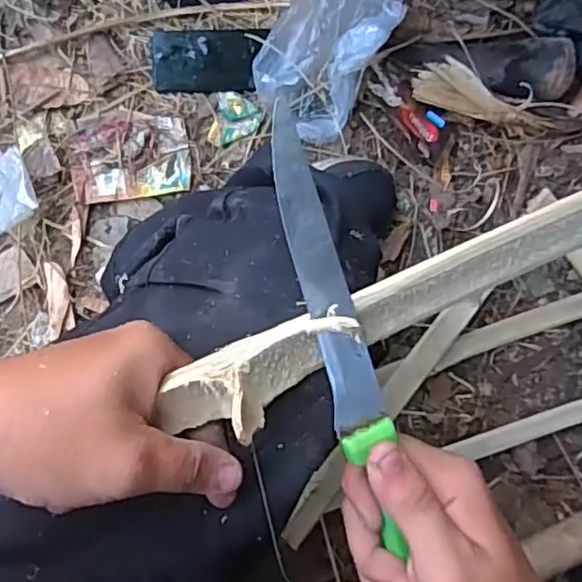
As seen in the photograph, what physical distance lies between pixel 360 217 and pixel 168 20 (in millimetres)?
348

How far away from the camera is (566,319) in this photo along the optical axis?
79.8 cm

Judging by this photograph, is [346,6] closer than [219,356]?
No

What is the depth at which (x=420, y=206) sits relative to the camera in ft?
2.552

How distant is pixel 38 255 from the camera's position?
70.1 centimetres

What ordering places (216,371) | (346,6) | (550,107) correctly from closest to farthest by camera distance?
(216,371) < (346,6) < (550,107)

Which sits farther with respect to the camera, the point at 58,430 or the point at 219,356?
the point at 219,356

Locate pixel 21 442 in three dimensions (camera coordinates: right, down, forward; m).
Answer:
(-0.093, 0.052, 0.212)

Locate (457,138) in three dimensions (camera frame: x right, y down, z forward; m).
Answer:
(0.208, -0.194, 0.798)

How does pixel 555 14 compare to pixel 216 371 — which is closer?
pixel 216 371

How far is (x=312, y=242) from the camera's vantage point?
0.249m

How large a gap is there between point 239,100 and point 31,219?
0.289 meters

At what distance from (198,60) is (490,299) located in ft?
1.518

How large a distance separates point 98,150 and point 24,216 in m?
0.122

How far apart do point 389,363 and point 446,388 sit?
0.273 feet

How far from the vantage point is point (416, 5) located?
80.7cm

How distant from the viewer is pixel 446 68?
0.773m

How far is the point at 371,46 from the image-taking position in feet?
2.289

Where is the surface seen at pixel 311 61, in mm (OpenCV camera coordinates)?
(23, -269, 715)

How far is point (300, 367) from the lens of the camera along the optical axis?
271 millimetres

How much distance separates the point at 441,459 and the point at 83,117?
2.040 feet

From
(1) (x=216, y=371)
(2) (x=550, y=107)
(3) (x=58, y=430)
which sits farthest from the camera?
(2) (x=550, y=107)

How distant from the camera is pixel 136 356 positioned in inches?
9.58
